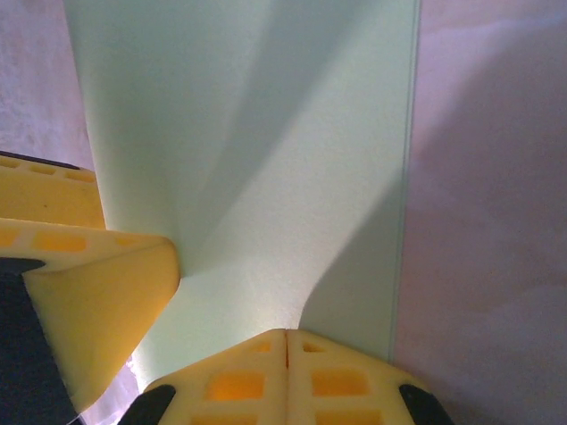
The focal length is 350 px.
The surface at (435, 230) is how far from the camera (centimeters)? about 6.0cm
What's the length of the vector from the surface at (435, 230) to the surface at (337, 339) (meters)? about 0.037m
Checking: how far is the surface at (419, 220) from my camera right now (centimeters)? about 6.2cm
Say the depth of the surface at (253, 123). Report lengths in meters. about 0.080m
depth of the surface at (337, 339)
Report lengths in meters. about 0.082m
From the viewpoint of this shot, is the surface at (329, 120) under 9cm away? yes
